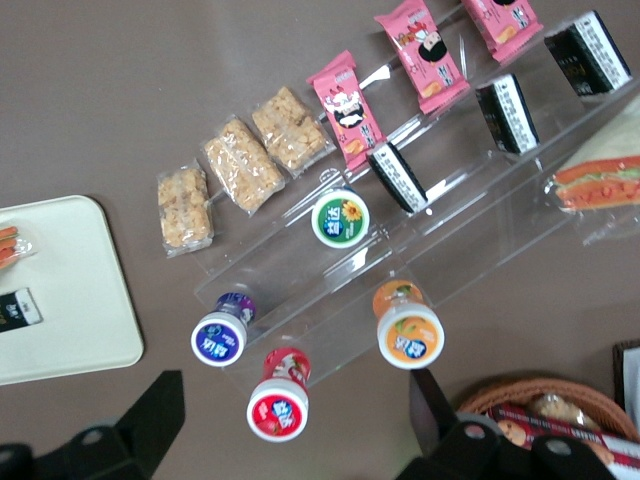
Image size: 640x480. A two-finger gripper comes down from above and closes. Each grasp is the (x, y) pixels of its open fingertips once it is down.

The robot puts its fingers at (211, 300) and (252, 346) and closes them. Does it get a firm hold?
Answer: No

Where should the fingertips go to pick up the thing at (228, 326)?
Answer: [[219, 291], [230, 366]]

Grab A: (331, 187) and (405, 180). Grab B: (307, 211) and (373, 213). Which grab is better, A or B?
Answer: B

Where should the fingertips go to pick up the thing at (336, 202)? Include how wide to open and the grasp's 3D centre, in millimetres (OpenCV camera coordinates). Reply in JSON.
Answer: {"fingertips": [[303, 216], [376, 210]], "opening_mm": 75, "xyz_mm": [16, -28, 392]}

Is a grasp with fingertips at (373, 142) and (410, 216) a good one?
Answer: Yes

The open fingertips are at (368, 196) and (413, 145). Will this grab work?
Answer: No

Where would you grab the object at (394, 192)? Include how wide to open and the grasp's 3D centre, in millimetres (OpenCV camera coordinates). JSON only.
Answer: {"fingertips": [[374, 192], [415, 163]], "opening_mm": 52, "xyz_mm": [75, -66, 409]}

